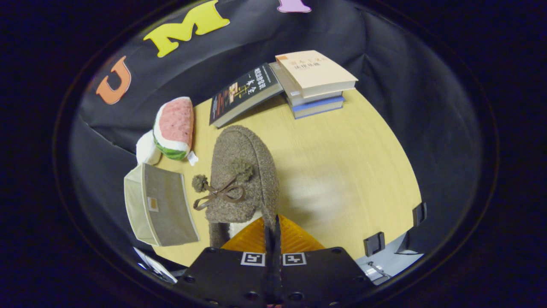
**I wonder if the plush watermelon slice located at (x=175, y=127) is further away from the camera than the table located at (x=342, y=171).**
yes

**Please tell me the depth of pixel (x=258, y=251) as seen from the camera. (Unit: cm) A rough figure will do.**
around 7 cm

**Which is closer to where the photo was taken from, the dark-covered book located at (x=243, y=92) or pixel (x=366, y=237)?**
pixel (x=366, y=237)

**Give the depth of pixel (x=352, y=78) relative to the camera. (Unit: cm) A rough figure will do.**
around 27 cm

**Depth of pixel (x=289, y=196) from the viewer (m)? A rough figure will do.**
around 0.31 m

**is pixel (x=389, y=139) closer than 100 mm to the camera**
no

